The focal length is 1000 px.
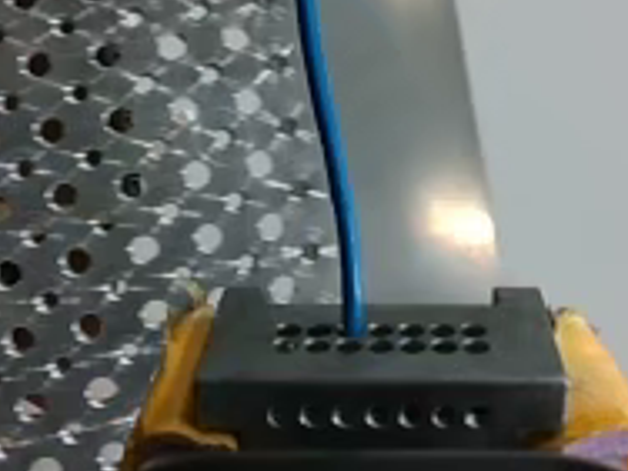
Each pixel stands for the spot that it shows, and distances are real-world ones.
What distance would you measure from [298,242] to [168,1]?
0.083 metres

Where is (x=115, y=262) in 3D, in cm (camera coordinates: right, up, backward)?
(-6.0, -0.8, -30.6)

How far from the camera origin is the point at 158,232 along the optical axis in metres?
0.308

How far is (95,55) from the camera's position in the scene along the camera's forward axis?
0.997 feet

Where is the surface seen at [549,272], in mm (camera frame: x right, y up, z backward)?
(80, -13, -340)

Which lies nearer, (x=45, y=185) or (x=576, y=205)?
(x=45, y=185)

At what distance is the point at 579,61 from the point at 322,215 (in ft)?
0.344

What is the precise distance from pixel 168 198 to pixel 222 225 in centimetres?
1.8

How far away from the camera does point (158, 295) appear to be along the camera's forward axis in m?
0.309

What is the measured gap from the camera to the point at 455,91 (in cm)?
32.1

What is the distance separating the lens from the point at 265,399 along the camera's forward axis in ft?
0.344

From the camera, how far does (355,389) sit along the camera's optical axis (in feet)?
0.341

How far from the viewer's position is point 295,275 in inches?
12.39

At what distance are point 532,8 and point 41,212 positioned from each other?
0.564ft

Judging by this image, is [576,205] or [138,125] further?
[576,205]

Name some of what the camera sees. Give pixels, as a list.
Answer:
- black connector (379, 349)
- blue cable (325, 85)

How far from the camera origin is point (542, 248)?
0.339 meters

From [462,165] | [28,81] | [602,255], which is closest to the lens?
[28,81]
